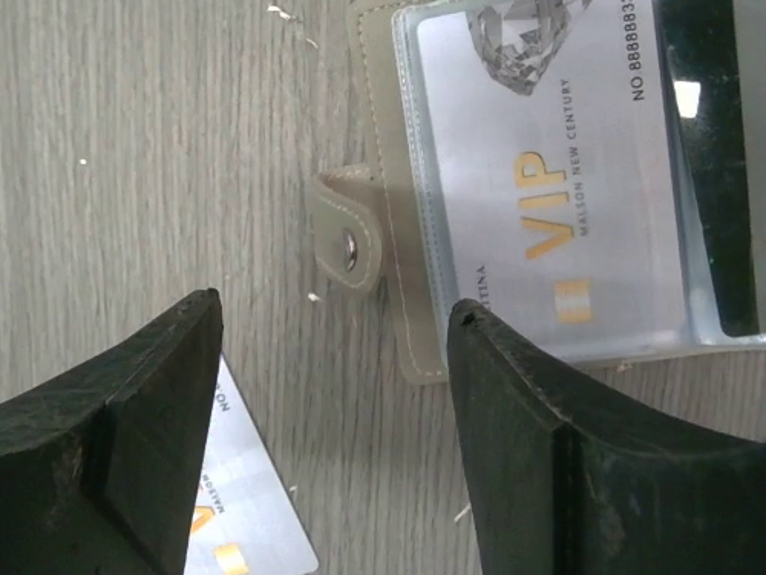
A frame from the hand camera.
Q: If the arm reached for the image centre instead of the card holder at [684, 169], which way would it need to shift to reach the card holder at [684, 169], right or left?
A: right
Q: If you covered the half of the photo that doesn't show the part of the card holder at [684, 169], which half would stay visible, left or right?
A: right
